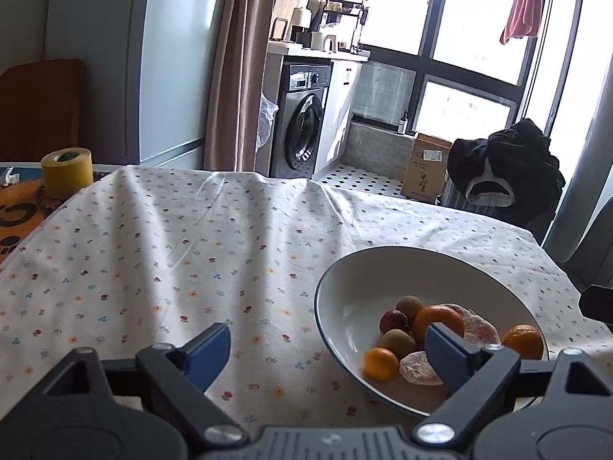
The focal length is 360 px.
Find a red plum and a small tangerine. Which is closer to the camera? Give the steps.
Red plum: at (395, 320), depth ~ 28.9 cm
Small tangerine: at (381, 364), depth ~ 24.8 cm
Depths: 24.8 < 28.9
Closer: small tangerine
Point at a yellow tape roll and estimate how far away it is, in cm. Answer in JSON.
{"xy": [66, 173], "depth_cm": 39.1}
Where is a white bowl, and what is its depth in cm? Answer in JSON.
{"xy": [431, 268], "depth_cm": 36.0}
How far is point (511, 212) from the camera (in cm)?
118.3
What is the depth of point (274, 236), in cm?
40.3
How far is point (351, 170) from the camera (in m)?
2.809
